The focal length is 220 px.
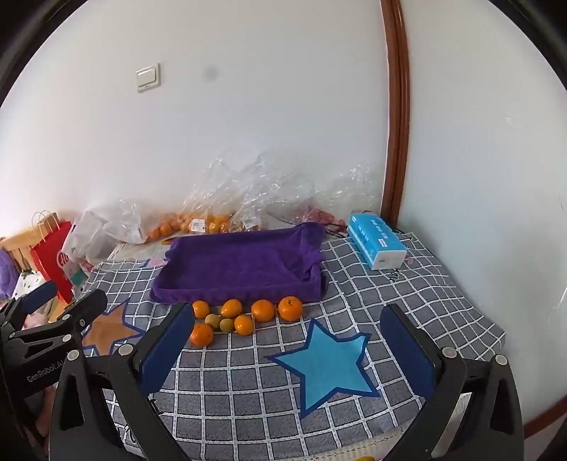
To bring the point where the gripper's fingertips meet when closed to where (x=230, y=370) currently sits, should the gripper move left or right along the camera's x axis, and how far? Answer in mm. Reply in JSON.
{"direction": "left", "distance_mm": 85}

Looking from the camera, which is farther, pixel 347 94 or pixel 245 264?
pixel 347 94

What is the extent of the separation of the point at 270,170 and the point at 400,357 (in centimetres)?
62.2

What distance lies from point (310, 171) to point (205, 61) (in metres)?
0.496

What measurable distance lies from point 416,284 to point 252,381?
37.2cm

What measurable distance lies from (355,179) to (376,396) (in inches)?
21.74

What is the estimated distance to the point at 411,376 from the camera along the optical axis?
0.068m

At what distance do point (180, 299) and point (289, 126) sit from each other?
549mm

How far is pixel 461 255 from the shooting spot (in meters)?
0.426

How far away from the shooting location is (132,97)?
0.454 meters

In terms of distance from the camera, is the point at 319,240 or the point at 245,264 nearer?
the point at 245,264

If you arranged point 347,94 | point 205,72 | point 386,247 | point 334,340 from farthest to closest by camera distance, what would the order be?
1. point 347,94
2. point 205,72
3. point 386,247
4. point 334,340

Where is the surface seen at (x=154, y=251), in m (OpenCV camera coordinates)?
(-0.378, 0.030, 0.540)

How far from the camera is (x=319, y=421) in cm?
21.3

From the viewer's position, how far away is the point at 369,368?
0.271 m

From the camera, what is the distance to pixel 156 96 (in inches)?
18.74

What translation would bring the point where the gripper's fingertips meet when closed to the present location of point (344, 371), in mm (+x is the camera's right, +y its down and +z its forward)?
(83, 154, 144)

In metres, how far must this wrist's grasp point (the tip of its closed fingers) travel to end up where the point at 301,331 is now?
0.242

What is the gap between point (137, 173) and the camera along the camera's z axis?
593 millimetres

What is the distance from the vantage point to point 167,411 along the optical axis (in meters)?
0.204

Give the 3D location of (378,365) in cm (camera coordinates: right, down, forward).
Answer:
(13.7, 18.7, 27.1)

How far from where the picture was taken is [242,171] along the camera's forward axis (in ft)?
2.073

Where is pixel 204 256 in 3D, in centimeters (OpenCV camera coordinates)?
(-20.7, 3.9, 51.8)

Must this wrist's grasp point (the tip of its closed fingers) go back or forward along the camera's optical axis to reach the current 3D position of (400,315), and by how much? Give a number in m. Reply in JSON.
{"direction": "back", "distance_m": 0.039}

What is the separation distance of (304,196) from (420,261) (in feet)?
1.134

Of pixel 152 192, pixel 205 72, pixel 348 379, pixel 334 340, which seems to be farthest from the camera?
pixel 152 192

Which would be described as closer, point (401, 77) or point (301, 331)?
point (301, 331)
